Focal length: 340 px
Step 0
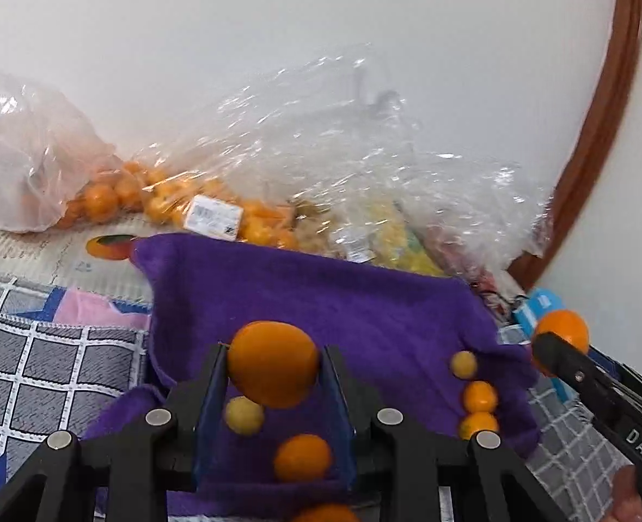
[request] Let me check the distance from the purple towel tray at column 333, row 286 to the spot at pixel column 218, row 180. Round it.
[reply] 16 centimeters
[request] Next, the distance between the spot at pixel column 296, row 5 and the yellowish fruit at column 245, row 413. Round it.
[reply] 39 centimeters
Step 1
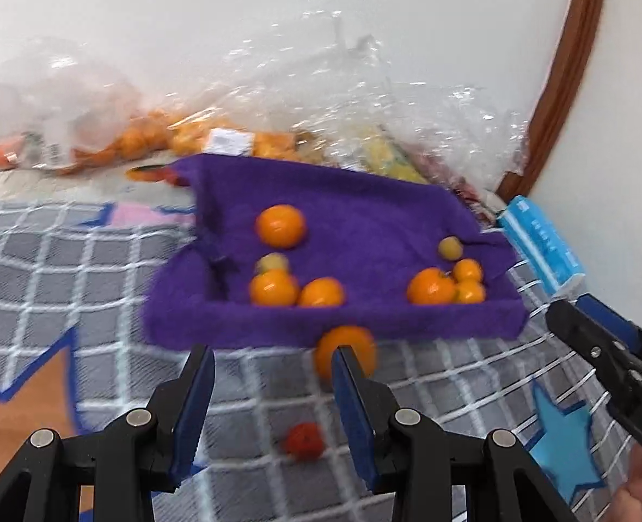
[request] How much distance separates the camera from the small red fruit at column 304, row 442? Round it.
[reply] 17 centimeters
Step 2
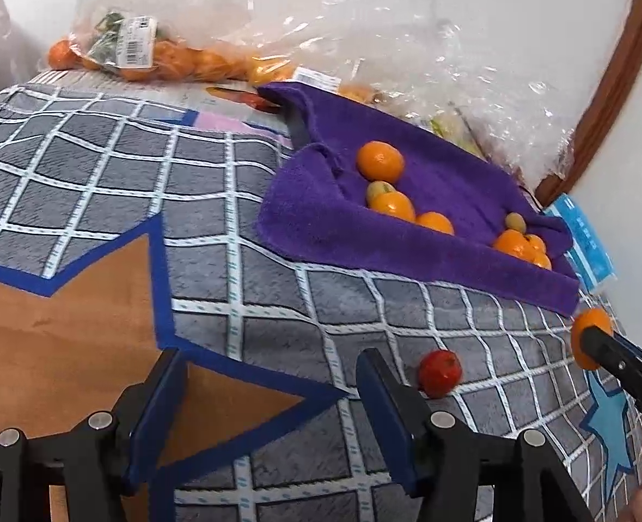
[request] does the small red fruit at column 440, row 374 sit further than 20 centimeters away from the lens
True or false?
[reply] False
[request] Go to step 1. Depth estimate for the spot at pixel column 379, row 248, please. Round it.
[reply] 35 centimeters
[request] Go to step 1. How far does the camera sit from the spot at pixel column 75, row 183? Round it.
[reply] 28 centimeters
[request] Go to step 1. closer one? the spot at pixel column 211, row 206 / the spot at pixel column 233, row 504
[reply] The spot at pixel column 233, row 504
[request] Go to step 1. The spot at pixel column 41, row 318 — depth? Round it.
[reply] 17 centimeters
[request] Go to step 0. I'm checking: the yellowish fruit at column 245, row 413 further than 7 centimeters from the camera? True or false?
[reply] True
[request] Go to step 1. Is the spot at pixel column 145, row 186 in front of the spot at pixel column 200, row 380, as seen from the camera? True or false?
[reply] False
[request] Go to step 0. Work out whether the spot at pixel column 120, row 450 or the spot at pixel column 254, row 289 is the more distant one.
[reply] The spot at pixel column 254, row 289
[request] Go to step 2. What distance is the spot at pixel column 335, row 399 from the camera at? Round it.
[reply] 13 centimeters
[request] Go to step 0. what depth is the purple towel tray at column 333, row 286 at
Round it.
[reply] 32 centimeters
